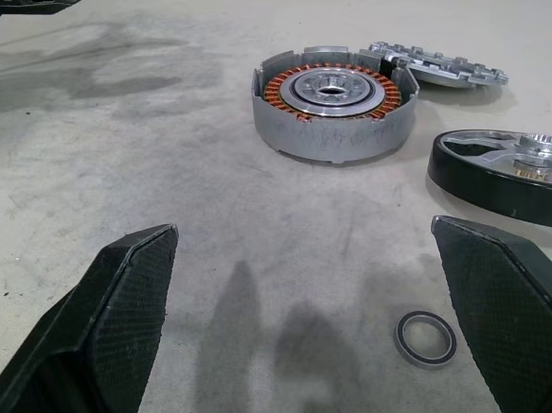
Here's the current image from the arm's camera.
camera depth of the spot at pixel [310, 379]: 4.4 inches
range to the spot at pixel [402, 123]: 7.6 inches
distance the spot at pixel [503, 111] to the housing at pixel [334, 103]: 4.1 inches
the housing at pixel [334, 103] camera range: 8.0 inches
